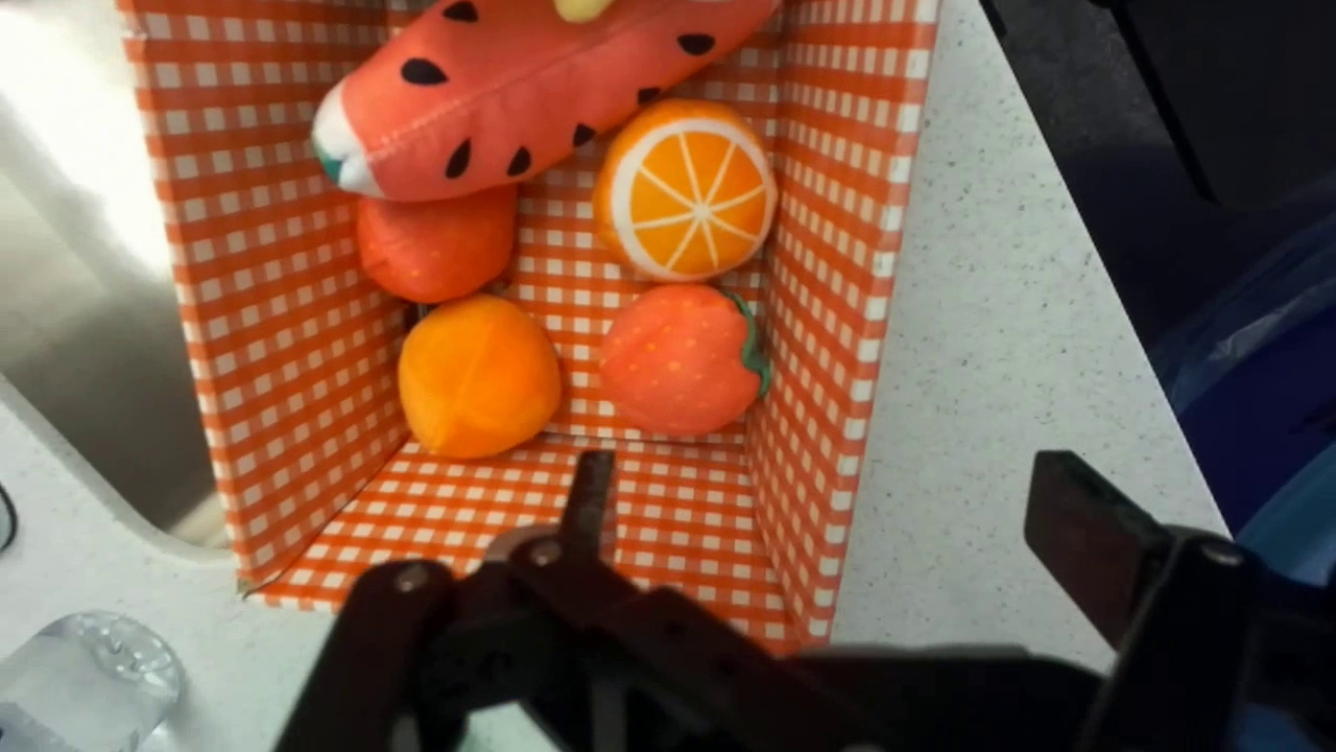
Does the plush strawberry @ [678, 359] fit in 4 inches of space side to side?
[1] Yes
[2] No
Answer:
1
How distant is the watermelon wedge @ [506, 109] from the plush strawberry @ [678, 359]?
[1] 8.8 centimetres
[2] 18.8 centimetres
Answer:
1
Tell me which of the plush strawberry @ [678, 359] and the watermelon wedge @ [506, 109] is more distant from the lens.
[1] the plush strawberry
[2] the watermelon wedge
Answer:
1
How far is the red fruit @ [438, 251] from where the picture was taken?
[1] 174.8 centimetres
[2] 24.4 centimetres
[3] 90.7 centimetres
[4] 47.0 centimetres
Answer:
2
